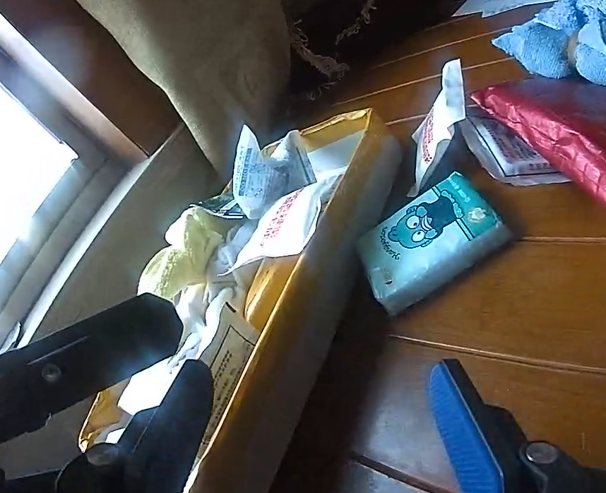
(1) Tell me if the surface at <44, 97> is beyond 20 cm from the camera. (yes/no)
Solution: yes
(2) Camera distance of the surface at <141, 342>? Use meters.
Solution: approx. 0.107 m
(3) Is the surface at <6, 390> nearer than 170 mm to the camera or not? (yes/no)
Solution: yes
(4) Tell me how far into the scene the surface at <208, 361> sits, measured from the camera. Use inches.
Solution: approx. 8.6 in
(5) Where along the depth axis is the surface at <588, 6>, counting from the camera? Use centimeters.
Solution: approx. 20.3 cm
